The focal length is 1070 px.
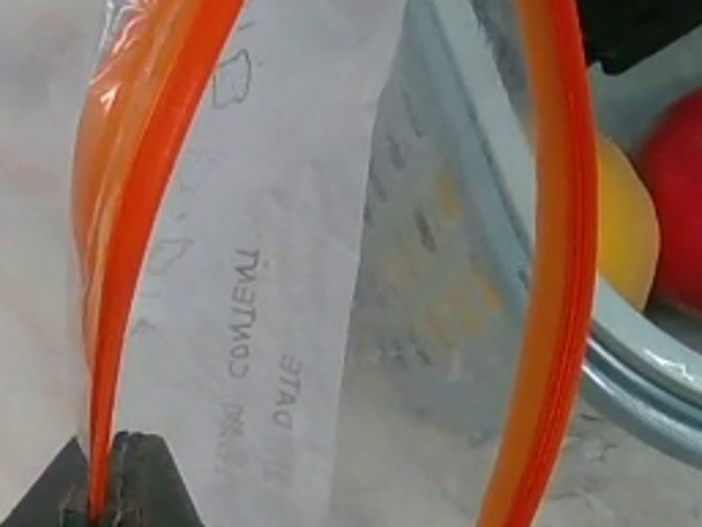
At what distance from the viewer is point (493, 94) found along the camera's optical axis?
202mm

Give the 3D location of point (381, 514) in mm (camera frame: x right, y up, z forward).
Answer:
(9, -80, 345)

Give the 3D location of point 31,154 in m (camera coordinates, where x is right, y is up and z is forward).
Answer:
(-0.108, 0.037, 0.355)

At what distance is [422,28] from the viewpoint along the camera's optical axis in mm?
208

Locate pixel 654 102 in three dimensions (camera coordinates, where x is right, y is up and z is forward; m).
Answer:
(0.103, 0.055, 0.400)

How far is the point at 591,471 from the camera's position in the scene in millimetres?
366

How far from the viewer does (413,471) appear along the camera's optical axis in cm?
35.2

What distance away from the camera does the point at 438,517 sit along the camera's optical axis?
349 millimetres

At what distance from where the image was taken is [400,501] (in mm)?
348

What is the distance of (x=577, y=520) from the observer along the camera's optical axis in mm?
359

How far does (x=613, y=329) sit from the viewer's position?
188 millimetres

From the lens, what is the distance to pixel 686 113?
342mm
